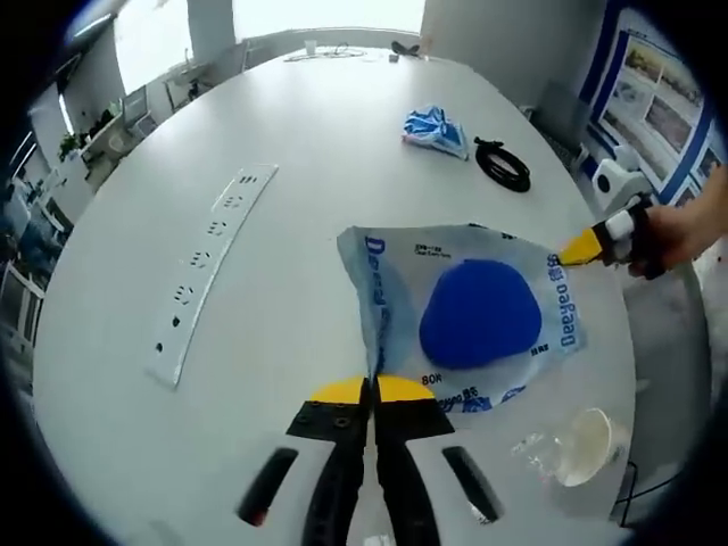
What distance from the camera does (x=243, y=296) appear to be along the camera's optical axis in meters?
0.20

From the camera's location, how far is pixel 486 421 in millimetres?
152

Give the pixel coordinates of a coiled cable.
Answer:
(503, 165)

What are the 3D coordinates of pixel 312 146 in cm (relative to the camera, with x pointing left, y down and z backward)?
(8.8, -18.6, -31.9)

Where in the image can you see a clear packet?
[465,313]

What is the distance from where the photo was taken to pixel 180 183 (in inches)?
10.79

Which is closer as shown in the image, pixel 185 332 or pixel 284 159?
pixel 185 332

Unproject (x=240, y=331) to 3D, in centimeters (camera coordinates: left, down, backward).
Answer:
(11.1, 5.3, -17.8)

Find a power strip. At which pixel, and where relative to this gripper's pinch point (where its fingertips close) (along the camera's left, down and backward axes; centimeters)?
(211,266), offset (16.1, -5.4, -8.2)

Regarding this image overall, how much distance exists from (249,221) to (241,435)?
214 millimetres

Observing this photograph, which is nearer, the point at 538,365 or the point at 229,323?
the point at 538,365

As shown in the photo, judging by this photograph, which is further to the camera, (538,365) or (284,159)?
(284,159)

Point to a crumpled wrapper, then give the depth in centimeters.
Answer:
(435,129), 33.5 centimeters

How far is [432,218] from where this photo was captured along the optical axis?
25.6 centimetres

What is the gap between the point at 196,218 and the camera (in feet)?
0.78

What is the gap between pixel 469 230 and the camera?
158 mm

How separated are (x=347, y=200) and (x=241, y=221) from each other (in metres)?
0.12

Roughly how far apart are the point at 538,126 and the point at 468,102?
1.56 m

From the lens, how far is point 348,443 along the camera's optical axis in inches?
2.45

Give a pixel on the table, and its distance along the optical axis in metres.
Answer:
(284, 228), 0.236 metres

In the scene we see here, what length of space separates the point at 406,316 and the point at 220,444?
0.603 ft

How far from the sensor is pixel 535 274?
0.16 metres

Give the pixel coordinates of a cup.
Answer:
[586,444]
